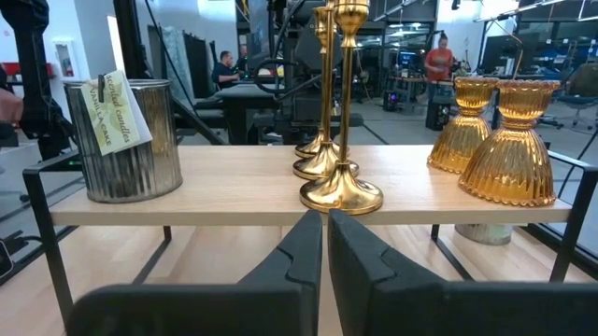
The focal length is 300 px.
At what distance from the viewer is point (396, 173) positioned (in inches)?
12.16

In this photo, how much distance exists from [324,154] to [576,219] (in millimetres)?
205

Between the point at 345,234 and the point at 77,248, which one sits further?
the point at 77,248

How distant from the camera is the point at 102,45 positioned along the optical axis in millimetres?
4612

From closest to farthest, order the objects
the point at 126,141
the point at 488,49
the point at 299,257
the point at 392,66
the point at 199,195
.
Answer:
1. the point at 299,257
2. the point at 126,141
3. the point at 199,195
4. the point at 488,49
5. the point at 392,66

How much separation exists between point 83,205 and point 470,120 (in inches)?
14.02

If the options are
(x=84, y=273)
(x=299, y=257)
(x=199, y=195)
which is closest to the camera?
(x=299, y=257)

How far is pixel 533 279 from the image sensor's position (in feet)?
1.217

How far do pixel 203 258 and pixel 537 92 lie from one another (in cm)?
40.2

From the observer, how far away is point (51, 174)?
0.246 meters

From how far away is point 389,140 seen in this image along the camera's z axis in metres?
4.135

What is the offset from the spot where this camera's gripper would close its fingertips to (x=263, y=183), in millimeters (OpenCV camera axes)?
(-42, -5, 171)

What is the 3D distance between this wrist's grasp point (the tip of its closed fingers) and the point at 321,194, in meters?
0.122

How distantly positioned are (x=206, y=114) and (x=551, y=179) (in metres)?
1.152

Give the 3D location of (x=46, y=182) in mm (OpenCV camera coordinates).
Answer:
(-198, 11, 237)

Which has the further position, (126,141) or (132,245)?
(132,245)

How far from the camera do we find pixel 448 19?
420.1 centimetres

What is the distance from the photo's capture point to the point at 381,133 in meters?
4.582

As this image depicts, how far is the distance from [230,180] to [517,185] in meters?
0.240

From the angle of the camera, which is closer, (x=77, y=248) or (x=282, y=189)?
(x=282, y=189)

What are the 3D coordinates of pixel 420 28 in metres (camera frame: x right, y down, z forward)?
(1.871, -2.120, 4.544)

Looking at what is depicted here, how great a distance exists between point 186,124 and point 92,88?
1.882 ft

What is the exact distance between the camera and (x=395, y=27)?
4621 millimetres

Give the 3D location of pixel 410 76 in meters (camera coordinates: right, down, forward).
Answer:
(1.935, -1.581, 5.142)

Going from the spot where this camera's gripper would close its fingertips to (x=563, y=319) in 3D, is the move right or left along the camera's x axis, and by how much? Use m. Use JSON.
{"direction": "right", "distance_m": 0.021}

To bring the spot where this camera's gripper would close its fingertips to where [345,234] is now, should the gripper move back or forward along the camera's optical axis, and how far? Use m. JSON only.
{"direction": "back", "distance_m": 0.025}

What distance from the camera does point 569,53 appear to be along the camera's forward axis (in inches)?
160.38
